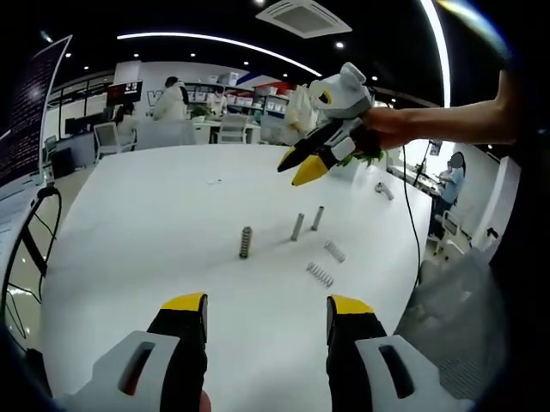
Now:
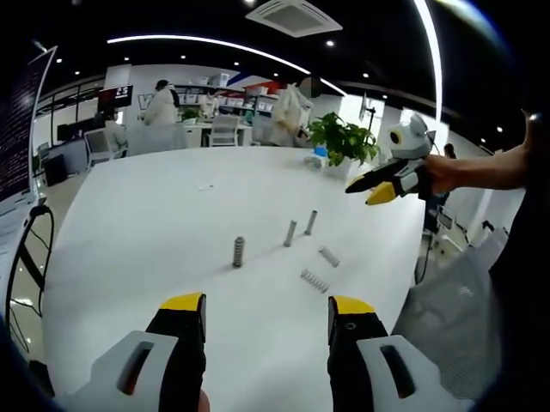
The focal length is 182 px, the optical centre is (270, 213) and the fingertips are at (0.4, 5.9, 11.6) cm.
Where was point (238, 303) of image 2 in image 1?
[243, 294]
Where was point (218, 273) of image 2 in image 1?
[224, 263]
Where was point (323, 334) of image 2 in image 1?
[322, 333]
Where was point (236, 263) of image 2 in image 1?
[243, 254]
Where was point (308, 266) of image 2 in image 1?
[314, 260]
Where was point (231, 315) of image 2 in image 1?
[235, 306]
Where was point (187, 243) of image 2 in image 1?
[194, 233]
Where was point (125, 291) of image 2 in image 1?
[128, 280]
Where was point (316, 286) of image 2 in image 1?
[322, 280]
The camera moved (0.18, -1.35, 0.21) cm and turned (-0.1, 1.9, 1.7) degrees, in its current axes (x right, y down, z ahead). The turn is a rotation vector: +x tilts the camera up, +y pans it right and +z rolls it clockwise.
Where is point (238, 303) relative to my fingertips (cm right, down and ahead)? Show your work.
In image 1: (243, 294)
Lens distortion: small
Corrected for the turn = (243, 294) rotated by (0.1, -1.9, -1.7) degrees = (239, 295)
Disparity in y = 295 - 303 = -8 px, too small to triangulate
Estimated depth: about 23.2 cm
Right of the camera: about -4.5 cm
Down from the camera: about 12.6 cm
Offset = (right, down, depth) - fingertips = (-4.5, 12.6, 23.2) - (0.4, 5.9, 11.6) = (-4.9, 6.7, 11.6) cm
Would the fingertips close on that exact spot? no
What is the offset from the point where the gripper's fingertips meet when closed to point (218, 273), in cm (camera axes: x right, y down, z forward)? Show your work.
In image 1: (224, 263)
Lens distortion: small
Corrected for the turn = (224, 263) rotated by (0.1, -1.9, -1.7) degrees = (219, 265)
Disparity in y = 265 - 273 = -8 px, too small to triangulate
Estimated depth: about 27.2 cm
Right of the camera: about -8.2 cm
Down from the camera: about 9.5 cm
Offset = (right, down, depth) - fingertips = (-8.2, 9.5, 27.2) - (0.4, 5.9, 11.6) = (-8.6, 3.6, 15.6) cm
Would the fingertips close on that exact spot? no
